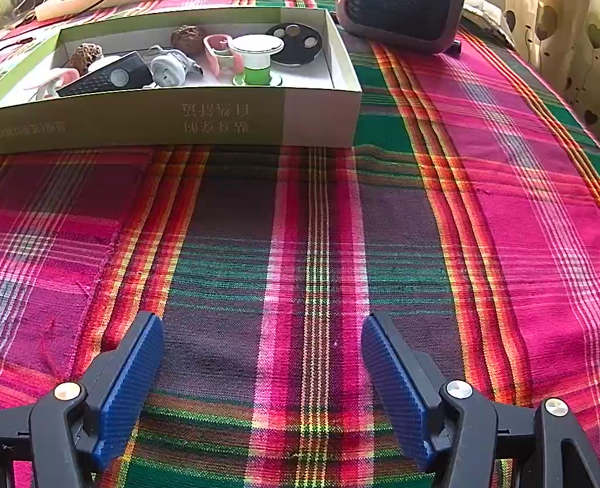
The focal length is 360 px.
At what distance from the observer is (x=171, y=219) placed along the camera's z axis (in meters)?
0.152

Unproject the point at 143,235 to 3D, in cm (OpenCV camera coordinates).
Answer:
(-6.7, -0.3, 14.5)

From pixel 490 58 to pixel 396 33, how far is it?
0.135 meters

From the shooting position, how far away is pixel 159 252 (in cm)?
14.1

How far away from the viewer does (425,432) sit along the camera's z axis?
2.70 inches

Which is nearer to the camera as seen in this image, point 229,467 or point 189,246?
point 229,467

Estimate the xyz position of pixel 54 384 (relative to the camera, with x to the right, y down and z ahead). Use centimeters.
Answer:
(-8.6, 5.2, 10.1)

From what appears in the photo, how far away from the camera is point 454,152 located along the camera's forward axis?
0.651ft

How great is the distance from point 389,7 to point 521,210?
209 mm

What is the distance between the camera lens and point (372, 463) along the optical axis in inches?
3.87

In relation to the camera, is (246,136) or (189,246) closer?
(189,246)

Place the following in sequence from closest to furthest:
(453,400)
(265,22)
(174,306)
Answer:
(453,400) < (174,306) < (265,22)

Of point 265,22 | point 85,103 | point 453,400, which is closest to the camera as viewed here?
point 453,400

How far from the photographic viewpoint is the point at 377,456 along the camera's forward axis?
100 mm

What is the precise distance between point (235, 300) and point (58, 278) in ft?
0.254

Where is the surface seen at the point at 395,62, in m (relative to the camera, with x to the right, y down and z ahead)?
(0.084, -0.151, 0.272)

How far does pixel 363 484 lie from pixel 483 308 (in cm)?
8.4

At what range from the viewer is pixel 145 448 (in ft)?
0.308

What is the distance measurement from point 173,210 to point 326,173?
0.249 ft

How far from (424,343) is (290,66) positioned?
211mm

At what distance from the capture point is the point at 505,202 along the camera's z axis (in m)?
0.176

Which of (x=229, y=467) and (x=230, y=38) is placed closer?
(x=229, y=467)

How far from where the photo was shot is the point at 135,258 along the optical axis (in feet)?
0.454
